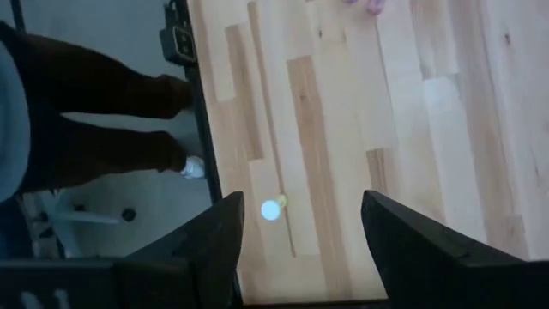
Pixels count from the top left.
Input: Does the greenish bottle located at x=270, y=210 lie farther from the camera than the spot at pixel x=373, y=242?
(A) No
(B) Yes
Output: B
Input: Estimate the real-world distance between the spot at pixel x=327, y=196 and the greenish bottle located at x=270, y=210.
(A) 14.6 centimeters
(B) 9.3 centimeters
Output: B
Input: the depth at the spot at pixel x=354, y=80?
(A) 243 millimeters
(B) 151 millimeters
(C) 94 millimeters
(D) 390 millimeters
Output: D
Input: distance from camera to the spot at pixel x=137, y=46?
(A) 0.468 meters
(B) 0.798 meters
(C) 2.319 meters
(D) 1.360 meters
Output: D
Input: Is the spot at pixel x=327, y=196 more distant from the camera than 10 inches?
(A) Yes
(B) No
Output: A
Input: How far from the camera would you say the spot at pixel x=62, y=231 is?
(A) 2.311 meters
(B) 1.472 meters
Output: B
